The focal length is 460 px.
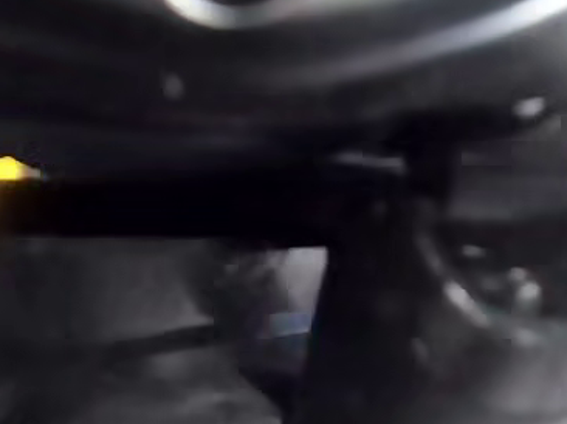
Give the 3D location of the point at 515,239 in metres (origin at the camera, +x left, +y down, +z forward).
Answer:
(-0.025, 0.003, 0.053)

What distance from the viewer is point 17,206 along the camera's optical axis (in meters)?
0.088

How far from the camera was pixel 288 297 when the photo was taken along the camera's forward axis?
0.107 metres

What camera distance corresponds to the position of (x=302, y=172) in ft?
0.211

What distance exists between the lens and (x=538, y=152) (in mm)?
57

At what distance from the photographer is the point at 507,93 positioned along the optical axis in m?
0.055

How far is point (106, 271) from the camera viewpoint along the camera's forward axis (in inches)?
3.76

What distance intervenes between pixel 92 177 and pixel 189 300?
0.045 meters

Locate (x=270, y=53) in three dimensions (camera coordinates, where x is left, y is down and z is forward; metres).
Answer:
(0.002, -0.016, 0.051)

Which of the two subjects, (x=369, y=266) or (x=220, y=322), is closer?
(x=369, y=266)

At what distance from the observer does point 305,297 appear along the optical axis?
0.106 meters

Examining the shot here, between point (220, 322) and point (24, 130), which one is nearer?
point (24, 130)

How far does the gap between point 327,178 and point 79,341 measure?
0.250ft

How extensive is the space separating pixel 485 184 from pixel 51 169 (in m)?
0.056

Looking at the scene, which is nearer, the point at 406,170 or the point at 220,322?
the point at 406,170

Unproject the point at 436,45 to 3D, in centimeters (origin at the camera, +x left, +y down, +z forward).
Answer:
(-1.5, -1.6, 5.1)

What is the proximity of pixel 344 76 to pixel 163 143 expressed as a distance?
2.2 cm

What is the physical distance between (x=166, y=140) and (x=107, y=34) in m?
0.012

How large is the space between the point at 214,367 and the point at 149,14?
91 millimetres

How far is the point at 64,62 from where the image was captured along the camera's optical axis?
49mm

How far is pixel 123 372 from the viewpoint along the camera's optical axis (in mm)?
112
